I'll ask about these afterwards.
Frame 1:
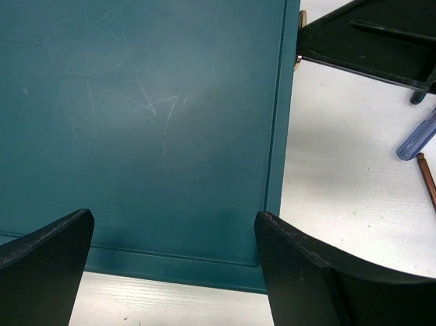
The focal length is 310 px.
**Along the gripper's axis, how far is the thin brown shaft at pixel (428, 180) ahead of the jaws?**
Around 167 mm to go.

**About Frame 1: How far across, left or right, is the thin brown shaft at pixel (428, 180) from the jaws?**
For the thin brown shaft at pixel (428, 180): 317 mm to the right.

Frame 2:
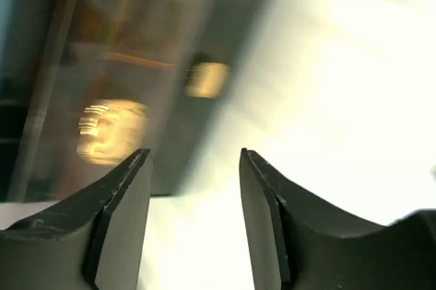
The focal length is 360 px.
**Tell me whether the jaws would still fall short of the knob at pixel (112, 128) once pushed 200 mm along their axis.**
no

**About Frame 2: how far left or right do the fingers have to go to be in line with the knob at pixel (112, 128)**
Roughly 81 mm to the left for the knob at pixel (112, 128).

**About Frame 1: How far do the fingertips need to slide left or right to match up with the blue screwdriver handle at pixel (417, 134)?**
Should be 302 mm to the right.

